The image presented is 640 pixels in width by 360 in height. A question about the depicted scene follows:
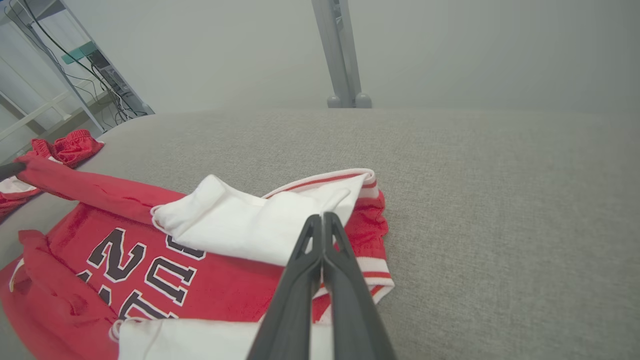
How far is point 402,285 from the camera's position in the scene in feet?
0.492

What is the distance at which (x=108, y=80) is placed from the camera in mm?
1568

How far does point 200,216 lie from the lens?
0.146 metres

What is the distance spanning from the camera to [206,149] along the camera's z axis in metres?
0.335

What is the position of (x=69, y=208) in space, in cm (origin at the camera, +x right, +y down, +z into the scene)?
(-34.6, 1.0, 33.1)

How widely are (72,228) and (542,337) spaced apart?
43.4cm

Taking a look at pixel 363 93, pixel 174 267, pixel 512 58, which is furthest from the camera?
pixel 363 93

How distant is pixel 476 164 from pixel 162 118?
1.875ft

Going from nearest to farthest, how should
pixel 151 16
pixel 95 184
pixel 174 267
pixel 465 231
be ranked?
pixel 465 231 < pixel 174 267 < pixel 95 184 < pixel 151 16

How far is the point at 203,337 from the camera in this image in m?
0.139

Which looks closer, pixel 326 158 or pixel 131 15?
pixel 326 158

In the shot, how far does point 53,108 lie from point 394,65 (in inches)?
115.02

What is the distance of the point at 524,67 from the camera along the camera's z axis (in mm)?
409

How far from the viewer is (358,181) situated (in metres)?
0.140

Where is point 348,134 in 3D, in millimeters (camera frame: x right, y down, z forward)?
(33, -76, 281)

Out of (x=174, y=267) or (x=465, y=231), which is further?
(x=174, y=267)

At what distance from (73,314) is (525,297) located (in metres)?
0.317

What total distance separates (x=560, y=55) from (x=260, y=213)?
1.764 ft

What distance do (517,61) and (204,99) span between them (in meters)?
0.905

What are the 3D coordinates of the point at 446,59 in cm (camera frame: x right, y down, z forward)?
(24.0, -26.9, 45.9)

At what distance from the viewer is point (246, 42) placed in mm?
622

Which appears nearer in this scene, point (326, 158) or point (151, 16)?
point (326, 158)

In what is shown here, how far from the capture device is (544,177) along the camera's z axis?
0.590 feet
